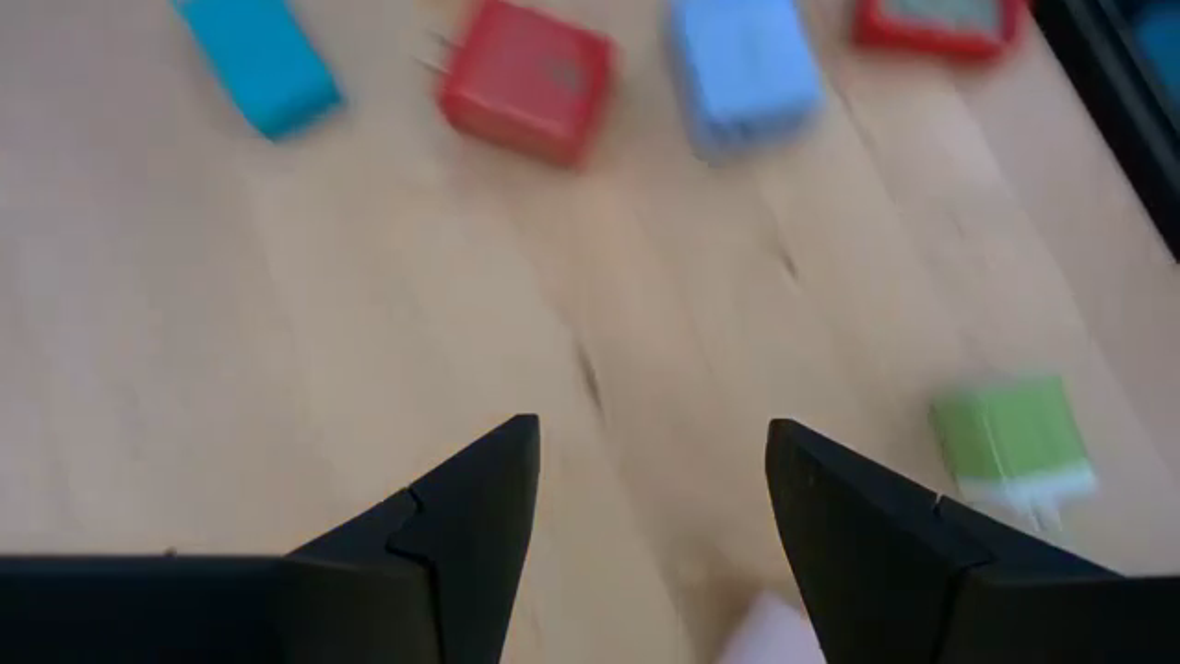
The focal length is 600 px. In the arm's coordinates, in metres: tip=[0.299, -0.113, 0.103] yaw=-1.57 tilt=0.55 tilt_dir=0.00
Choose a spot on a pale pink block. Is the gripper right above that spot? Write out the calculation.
Pale pink block: at (766, 635)
Spot straight below the gripper: (624, 450)
Error right in the image ≈ 0.051 m
Error up in the image ≈ -0.064 m
Image right, in the arm's axes = (cos(yaw), sin(yaw)) = (cos(-1.57), sin(-1.57)) = (0.001, -1.000)
Image up, in the arm's axes = (-sin(yaw), cos(yaw)) = (1.000, 0.001)
Move = error right · image right + error up · image up = 0.051 · (0.001, -1.000) + (-0.064) · (1.000, 0.001) = (-0.064, -0.051) m
Goal = tip + move = (0.299, -0.113) + (-0.064, -0.051) = (0.235, -0.164) m
Length of the move = √((-0.064)² + (-0.051)²) = 0.082 m
Lined up (within 0.02 m)? 0.082 ≥ 0.02, so no
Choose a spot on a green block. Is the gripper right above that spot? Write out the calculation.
Green block: at (1005, 439)
Spot straight below the gripper: (624, 450)
Error right in the image ≈ 0.124 m
Error up in the image ≈ 0.003 m
Image right, in the arm's axes = (cos(yaw), sin(yaw)) = (cos(-1.57), sin(-1.57)) = (0.001, -1.000)
Image up, in the arm's axes = (-sin(yaw), cos(yaw)) = (1.000, 0.001)
Move = error right · image right + error up · image up = 0.124 · (0.001, -1.000) + 0.003 · (1.000, 0.001) = (0.003, -0.124) m
Goal = tip + move = (0.299, -0.113) + (0.003, -0.124) = (0.302, -0.237) m
Length of the move = √(0.003² + (-0.124)²) = 0.124 m
Lined up (within 0.02 m)? 0.124 ≥ 0.02, so no
